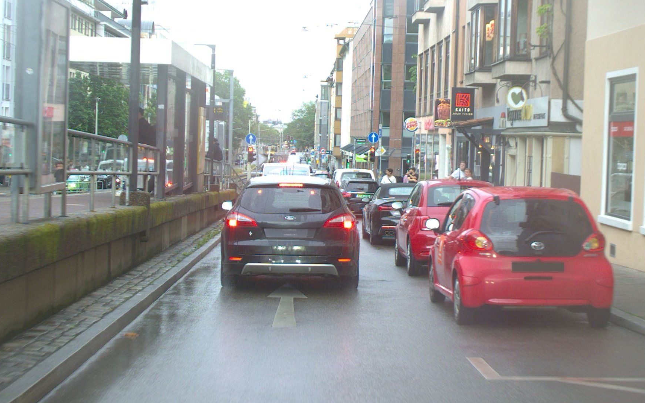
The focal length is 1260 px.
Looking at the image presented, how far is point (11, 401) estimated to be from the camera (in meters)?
7.68

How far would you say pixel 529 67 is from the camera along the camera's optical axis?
96.4 feet

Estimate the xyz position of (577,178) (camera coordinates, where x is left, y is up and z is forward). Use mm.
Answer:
(-5435, 498, 26963)

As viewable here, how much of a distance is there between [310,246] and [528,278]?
3.41 metres

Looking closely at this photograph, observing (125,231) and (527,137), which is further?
(527,137)

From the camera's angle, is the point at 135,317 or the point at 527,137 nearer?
the point at 135,317

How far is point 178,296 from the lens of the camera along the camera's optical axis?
15982 mm

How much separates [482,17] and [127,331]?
29849mm

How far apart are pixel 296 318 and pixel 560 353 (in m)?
3.35

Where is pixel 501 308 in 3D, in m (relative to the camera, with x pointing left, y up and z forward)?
(-1.81, -1.08, 12.79)

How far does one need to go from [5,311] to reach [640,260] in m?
13.2

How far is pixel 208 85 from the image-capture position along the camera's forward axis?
28902 mm

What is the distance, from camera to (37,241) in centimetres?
1019

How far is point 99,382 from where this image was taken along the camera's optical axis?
9253 millimetres

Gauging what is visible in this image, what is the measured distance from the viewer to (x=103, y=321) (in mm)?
11865

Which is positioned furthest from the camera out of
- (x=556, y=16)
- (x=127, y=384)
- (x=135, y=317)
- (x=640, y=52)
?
(x=556, y=16)

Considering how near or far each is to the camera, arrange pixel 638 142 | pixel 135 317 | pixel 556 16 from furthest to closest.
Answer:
1. pixel 556 16
2. pixel 638 142
3. pixel 135 317

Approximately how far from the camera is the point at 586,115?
26899 millimetres

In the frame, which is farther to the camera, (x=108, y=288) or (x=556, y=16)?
(x=556, y=16)

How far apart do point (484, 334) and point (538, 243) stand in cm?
107

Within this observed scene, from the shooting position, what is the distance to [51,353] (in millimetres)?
9793

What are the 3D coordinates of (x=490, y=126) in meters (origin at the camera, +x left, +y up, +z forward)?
(-4.61, 2.06, 34.76)

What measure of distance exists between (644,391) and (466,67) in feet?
112
